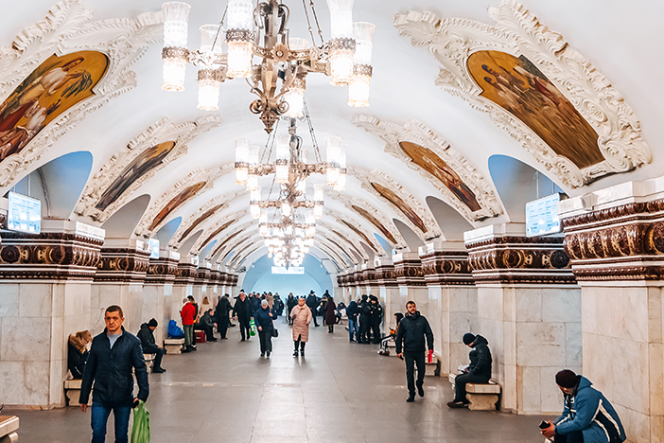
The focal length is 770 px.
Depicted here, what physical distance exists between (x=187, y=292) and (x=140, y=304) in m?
9.17

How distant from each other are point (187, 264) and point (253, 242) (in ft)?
48.1

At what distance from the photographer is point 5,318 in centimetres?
1020

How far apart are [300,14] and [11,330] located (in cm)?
606

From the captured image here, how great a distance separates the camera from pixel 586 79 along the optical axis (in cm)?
632

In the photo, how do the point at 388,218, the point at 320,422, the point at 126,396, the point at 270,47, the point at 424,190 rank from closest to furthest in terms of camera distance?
the point at 270,47
the point at 126,396
the point at 320,422
the point at 424,190
the point at 388,218

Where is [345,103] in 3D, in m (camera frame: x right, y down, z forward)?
(0.18, -1.64, 10.73)

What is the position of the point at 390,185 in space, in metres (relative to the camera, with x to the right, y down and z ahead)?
(1.13, -0.73, 15.41)

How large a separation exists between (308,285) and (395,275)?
3225cm

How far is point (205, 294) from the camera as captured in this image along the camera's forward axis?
92.6ft

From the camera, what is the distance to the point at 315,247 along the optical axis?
39554 millimetres

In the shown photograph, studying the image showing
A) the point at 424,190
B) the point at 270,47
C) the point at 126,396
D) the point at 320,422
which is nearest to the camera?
the point at 270,47

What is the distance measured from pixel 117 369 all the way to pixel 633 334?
4288mm

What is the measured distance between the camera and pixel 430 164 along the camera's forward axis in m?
11.9

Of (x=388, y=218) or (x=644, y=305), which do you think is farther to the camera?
(x=388, y=218)

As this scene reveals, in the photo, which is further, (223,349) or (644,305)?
(223,349)

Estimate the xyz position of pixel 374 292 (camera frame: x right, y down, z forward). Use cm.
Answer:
(164, 286, 3127)

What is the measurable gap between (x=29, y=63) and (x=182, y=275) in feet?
54.8

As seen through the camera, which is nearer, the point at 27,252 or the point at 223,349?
the point at 27,252

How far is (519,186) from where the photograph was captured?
36.4 ft

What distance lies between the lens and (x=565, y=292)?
11.1 meters

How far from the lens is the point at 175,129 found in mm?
10846

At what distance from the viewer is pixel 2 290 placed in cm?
1024
